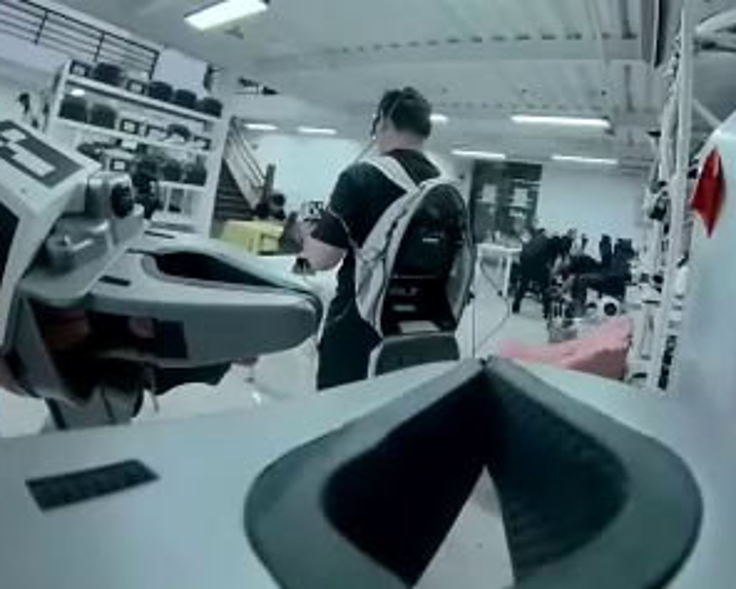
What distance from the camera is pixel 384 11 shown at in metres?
2.674

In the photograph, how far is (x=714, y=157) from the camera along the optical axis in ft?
1.631

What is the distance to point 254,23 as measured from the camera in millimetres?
3303

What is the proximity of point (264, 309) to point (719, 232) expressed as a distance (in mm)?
760

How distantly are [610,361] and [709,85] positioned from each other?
1.085 m

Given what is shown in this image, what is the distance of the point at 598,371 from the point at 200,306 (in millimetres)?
1420

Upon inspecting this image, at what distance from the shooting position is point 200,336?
0.550ft

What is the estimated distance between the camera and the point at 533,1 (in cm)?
196.0

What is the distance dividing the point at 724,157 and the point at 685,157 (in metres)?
0.379

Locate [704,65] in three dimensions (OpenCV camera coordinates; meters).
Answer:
(1.010, -0.650, 0.684)

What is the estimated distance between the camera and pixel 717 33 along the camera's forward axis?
0.598m

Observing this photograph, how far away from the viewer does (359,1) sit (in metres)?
2.533

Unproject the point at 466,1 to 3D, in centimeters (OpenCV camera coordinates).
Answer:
(63.8, -221.4, 221.2)

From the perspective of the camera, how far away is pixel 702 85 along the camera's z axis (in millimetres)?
795

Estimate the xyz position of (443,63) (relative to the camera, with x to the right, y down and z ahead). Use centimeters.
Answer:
(64.7, -222.7, 313.6)

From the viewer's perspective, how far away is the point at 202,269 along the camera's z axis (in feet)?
0.693

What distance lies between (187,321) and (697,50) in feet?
4.434

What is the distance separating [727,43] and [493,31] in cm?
255.1
